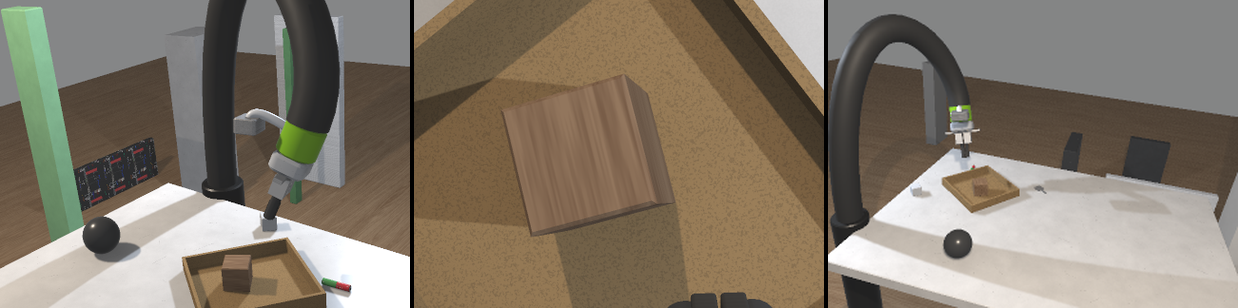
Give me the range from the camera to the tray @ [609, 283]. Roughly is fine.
Around 24 cm.

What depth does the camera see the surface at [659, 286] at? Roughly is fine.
Approximately 23 cm.

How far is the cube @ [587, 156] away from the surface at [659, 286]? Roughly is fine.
About 6 cm apart.

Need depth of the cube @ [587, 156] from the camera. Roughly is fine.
The cube @ [587, 156] sits about 20 cm away.

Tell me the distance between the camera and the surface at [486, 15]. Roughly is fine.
Estimated at 24 cm.

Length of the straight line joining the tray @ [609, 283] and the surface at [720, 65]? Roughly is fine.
Just about 9 cm.

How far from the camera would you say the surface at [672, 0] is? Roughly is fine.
Roughly 24 cm from the viewpoint.

